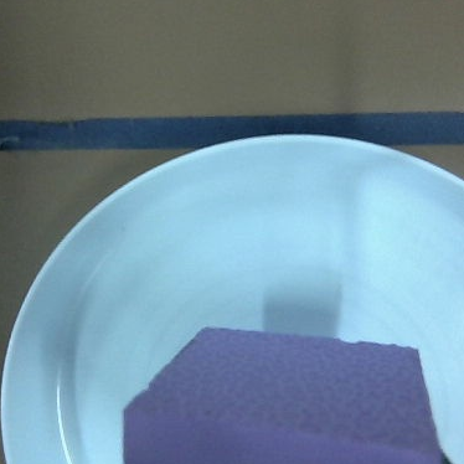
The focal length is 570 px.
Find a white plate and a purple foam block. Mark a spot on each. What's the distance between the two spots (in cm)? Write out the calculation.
White plate: pixel (351, 240), depth ~ 19.1 cm
Purple foam block: pixel (268, 441), depth ~ 11.6 cm
Difference in the image plane ~ 5.2 cm
Depth difference = 19.1 - 11.6 = 7.5 cm
Total distance = sqrt(difference in the image plane**2 + depth difference**2) = sqrt(5.2**2 + 7.5**2) = 9.1 cm
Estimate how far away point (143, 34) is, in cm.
18.6
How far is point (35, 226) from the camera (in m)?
0.200
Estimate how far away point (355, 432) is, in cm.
11.6
